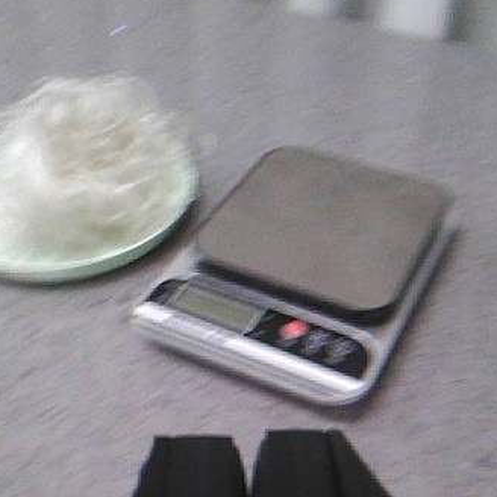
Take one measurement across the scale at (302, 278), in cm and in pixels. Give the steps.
True size ≈ 14.0 cm
Edges: (210, 218), (406, 320)
Size in pixels = sqrt((406 - 210)^2 + (320 - 218)^2) = 221 px
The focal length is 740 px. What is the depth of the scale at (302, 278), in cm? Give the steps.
Depth = focal length * true size / size in pixels = 740 * 14.0 / 221 = 46.9 cm
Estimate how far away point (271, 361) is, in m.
0.41
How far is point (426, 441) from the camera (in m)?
0.40
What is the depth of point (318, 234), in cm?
47.1
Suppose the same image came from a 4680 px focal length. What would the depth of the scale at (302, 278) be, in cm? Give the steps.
Depth = focal length * true size / size in pixels = 4680 * 14.0 / 221 = 296.5 cm
